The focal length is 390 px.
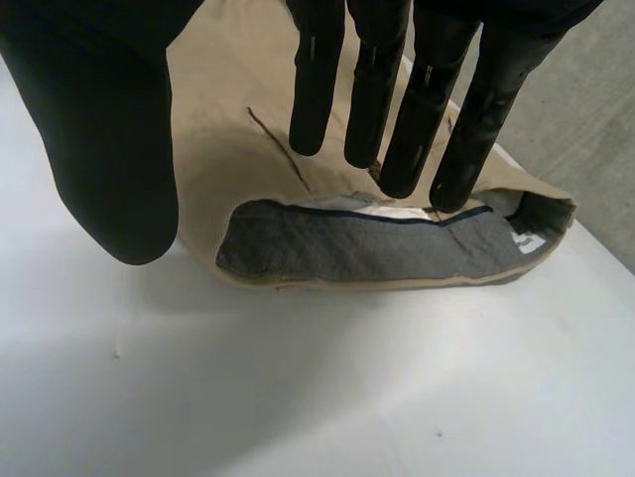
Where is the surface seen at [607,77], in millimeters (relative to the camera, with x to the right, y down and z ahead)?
(401, -216, 529)

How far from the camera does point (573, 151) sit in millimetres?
559

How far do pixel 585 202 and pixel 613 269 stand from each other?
117 millimetres

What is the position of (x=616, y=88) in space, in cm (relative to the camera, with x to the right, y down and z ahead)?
(40.8, -19.7, 52.2)

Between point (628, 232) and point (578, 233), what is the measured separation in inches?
2.64

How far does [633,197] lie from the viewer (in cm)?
51.0

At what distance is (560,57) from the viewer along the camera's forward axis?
570 mm

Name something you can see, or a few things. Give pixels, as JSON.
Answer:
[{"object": "grey-lined waistband", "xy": [377, 248]}]

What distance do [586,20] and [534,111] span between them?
0.132 m

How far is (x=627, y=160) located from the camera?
1.685ft

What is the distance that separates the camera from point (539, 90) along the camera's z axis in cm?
59.3

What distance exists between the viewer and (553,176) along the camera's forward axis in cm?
58.0

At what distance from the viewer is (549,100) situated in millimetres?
582

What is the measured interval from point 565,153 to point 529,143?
0.054m

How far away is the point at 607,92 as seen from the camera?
529 millimetres
